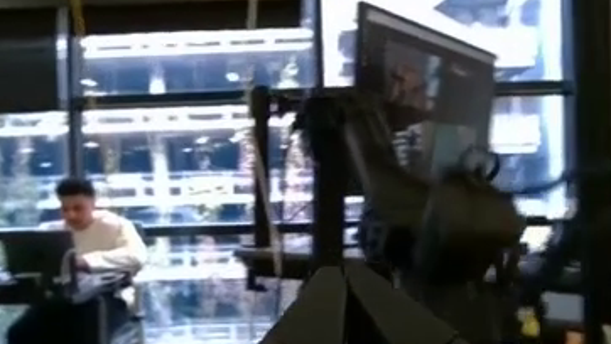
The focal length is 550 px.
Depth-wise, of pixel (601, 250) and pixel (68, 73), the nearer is pixel (601, 250).
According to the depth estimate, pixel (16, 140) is 3.1 meters from the camera.
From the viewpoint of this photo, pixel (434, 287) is 0.4 meters away.
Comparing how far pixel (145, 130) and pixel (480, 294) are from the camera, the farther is pixel (145, 130).
